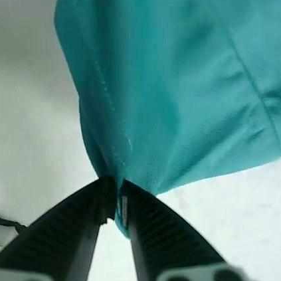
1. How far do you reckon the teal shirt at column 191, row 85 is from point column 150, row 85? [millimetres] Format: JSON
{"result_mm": 21}
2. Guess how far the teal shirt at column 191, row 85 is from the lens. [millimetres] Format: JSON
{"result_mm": 154}
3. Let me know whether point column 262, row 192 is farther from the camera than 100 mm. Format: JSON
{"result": true}
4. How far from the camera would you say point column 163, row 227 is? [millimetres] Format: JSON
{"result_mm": 101}
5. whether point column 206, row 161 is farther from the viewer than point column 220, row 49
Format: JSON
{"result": true}
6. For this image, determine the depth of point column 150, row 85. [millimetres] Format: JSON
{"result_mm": 153}
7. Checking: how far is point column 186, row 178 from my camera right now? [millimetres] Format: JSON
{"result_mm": 176}
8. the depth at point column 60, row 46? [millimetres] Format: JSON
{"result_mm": 152}
